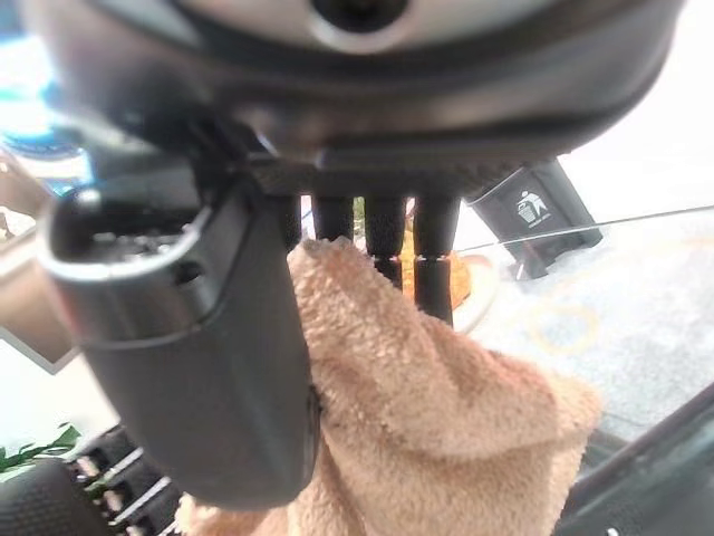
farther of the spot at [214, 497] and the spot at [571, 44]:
spot at [214, 497]
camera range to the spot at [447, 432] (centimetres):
8
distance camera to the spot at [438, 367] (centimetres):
8
